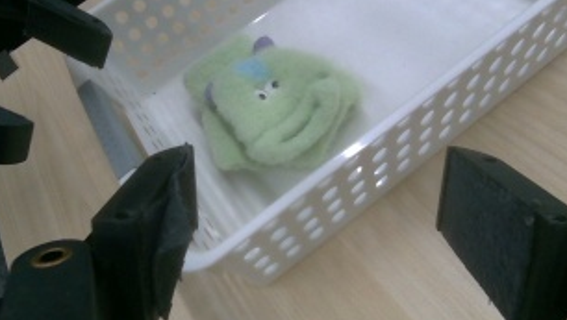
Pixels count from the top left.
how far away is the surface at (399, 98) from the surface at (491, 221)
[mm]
193 mm
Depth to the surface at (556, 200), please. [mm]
72 mm
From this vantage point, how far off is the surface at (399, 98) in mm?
264 mm
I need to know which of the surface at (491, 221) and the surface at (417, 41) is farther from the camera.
the surface at (417, 41)
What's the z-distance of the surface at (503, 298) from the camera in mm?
79 mm
